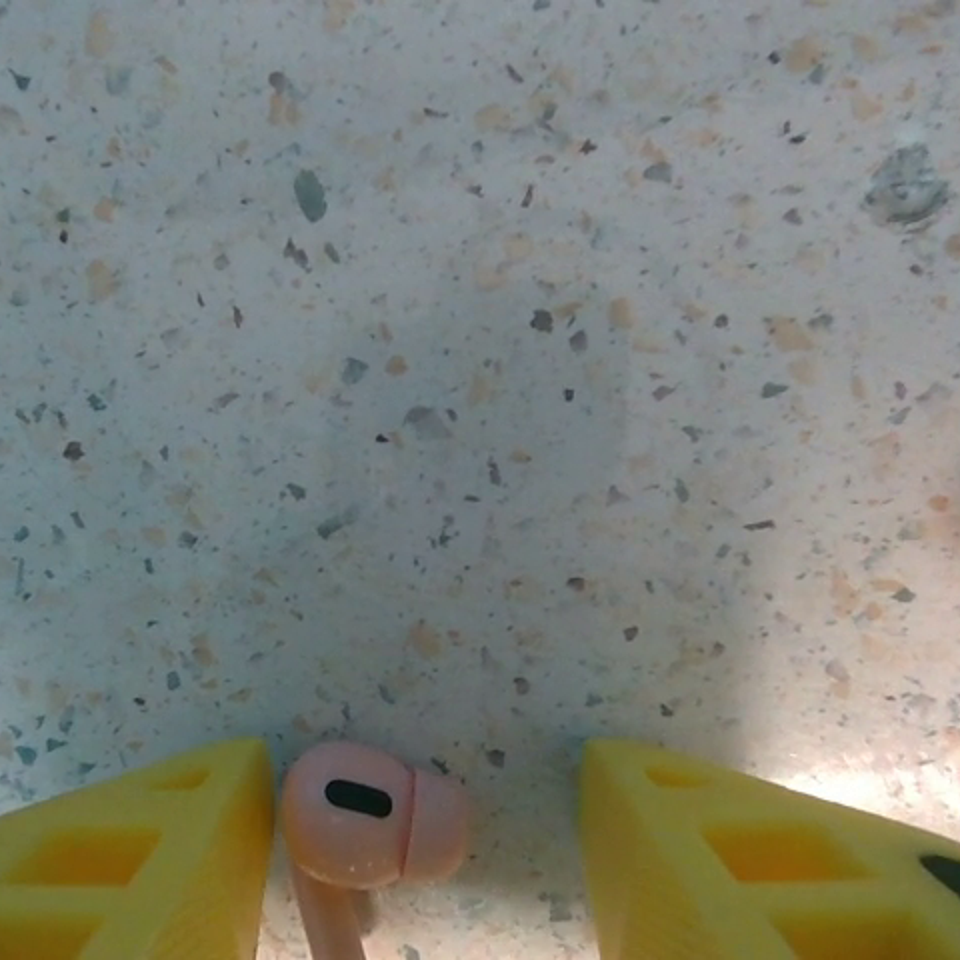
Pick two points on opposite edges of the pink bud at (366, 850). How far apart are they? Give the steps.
Physical size: about 2.0 cm
Edge pixels: (287, 850), (465, 850)
Size in the image = 465 - 287 = 178 px
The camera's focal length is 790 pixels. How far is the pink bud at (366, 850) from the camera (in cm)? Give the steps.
Distance = focal length * physical size / size in the image = 790 * 2.0 / 178 = 8.9 cm
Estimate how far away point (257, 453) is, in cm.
9.1
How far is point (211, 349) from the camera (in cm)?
9.0
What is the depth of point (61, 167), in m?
0.09
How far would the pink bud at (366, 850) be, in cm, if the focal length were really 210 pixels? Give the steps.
Distance = focal length * physical size / size in the image = 210 * 2.0 / 178 = 2.4 cm
